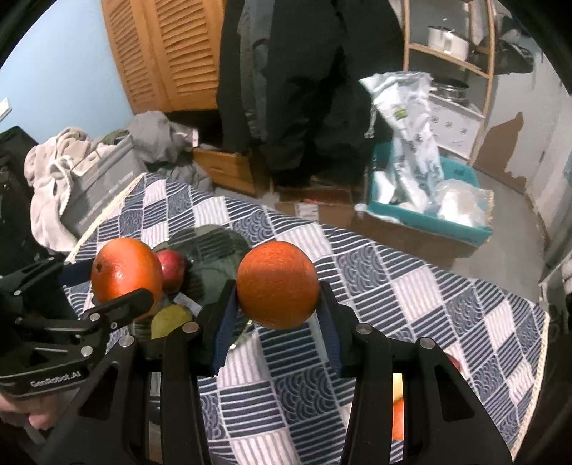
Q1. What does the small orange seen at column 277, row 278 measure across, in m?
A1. 0.040 metres

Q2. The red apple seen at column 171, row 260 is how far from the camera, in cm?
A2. 32.6 centimetres

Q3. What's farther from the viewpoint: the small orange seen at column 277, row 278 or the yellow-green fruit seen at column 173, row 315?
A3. The yellow-green fruit

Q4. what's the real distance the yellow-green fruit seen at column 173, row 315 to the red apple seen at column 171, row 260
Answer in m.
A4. 0.095 metres

